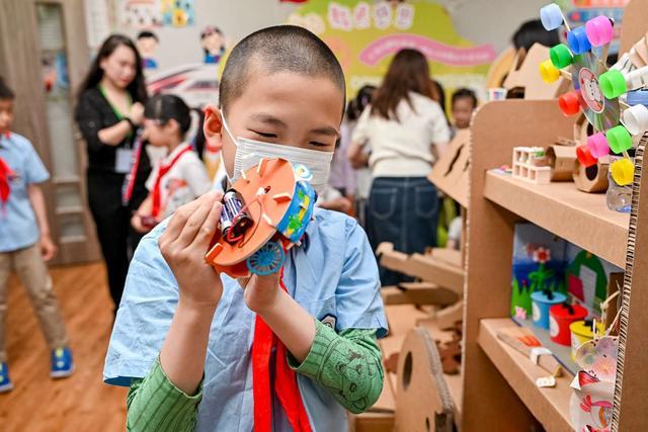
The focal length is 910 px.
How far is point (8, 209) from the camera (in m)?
2.900
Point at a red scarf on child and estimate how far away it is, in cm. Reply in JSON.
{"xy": [159, 181], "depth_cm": 293.6}
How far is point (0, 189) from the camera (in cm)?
288.9
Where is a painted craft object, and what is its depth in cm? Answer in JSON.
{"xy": [262, 219], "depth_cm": 104.8}
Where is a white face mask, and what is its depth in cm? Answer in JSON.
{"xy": [278, 151], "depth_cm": 119.0}
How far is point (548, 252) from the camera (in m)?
1.667
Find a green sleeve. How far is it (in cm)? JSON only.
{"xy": [345, 365], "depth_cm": 121.5}
